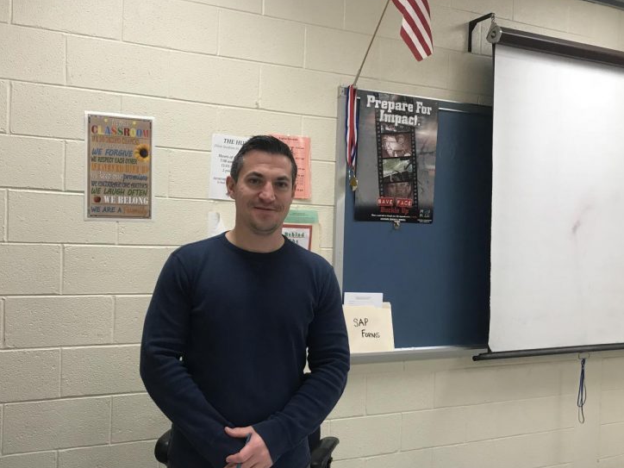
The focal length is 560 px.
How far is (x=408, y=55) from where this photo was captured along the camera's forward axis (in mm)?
2751

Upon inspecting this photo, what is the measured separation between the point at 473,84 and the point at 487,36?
241 mm

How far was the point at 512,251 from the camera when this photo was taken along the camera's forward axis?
9.37ft

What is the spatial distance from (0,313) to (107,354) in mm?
420

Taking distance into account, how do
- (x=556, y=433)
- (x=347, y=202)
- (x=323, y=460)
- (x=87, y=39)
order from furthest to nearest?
1. (x=556, y=433)
2. (x=347, y=202)
3. (x=87, y=39)
4. (x=323, y=460)

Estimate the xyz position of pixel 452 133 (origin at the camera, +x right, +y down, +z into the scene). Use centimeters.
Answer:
(69, -50, 283)

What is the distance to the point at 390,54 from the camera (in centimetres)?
272

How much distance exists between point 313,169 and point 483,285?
1097 mm

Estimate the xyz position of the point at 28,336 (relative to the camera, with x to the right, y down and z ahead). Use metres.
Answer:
(-1.07, 0.39, 2.05)

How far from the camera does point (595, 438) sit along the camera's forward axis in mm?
3286

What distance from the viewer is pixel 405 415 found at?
2.75 metres

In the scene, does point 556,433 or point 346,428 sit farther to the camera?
point 556,433

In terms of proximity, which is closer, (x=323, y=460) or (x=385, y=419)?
(x=323, y=460)

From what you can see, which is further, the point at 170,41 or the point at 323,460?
the point at 170,41

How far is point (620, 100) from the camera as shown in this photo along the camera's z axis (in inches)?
124

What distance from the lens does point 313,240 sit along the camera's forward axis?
8.30ft

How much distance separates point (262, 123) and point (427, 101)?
846 millimetres

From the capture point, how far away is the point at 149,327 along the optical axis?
1.50 meters

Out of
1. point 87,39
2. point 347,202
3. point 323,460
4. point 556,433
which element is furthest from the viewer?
point 556,433

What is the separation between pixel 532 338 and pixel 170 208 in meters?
1.93

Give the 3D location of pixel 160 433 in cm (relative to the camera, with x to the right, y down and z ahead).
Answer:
(-63, 83, 228)

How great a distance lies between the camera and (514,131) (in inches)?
112

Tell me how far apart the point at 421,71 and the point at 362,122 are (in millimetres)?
434
